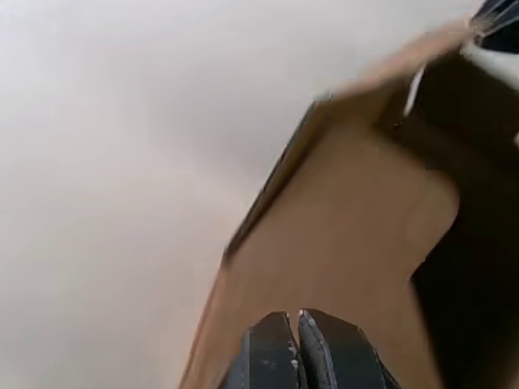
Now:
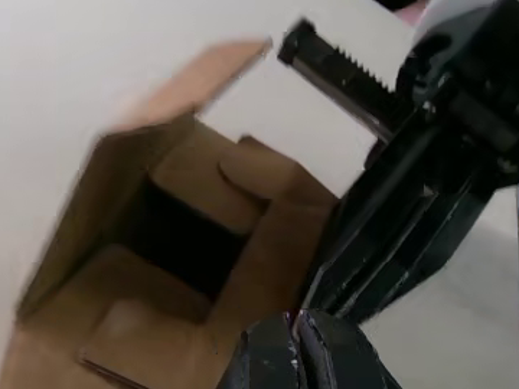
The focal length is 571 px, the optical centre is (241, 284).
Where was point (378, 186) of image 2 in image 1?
moved
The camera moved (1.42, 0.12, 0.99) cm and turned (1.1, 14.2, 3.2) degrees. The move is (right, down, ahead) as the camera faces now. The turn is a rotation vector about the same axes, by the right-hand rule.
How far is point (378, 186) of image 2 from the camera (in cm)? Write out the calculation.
Match in image 1: it moved, so can't triangulate
Depth ≈ 14.3 cm
